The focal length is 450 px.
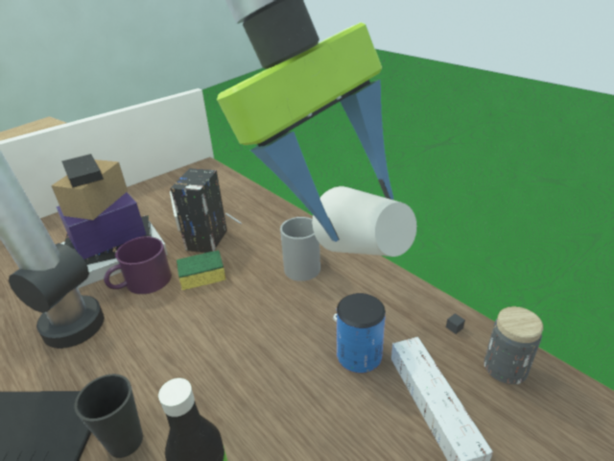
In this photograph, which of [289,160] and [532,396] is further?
[532,396]

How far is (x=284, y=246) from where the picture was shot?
86.8cm

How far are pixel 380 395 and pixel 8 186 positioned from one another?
63.1 centimetres

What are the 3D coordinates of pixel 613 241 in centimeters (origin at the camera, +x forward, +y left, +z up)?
(238.7, -164.1, -5.9)

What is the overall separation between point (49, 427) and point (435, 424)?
546mm

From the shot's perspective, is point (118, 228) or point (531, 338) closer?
point (531, 338)

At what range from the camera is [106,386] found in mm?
606

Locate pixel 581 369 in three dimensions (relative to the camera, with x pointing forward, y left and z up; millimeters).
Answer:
(1735, -1069, -539)

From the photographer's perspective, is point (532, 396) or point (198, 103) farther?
point (198, 103)

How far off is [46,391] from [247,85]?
24.33 inches

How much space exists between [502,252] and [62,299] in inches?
84.92

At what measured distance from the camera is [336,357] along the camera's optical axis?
0.737 m

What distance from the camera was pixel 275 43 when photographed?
35.2 cm

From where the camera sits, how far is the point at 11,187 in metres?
0.656

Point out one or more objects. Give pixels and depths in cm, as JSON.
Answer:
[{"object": "jar", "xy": [513, 345], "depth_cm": 63.2}, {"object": "sponge", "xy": [200, 270], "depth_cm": 88.0}, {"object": "can", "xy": [360, 331], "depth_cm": 65.2}, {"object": "box", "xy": [105, 228], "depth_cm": 90.6}]

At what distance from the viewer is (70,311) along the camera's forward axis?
30.22 inches

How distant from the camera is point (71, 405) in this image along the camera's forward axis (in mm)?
670

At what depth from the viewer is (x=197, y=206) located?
92.0 centimetres
